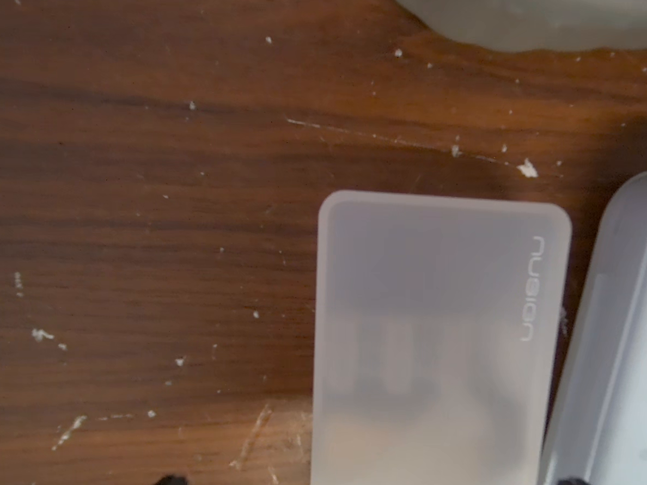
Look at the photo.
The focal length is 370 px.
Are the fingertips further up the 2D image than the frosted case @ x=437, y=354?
no
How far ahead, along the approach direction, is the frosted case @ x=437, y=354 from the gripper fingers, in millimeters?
19 millimeters
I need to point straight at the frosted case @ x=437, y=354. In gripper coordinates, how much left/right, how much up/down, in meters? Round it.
right by 0.02 meters, up by 0.02 meters
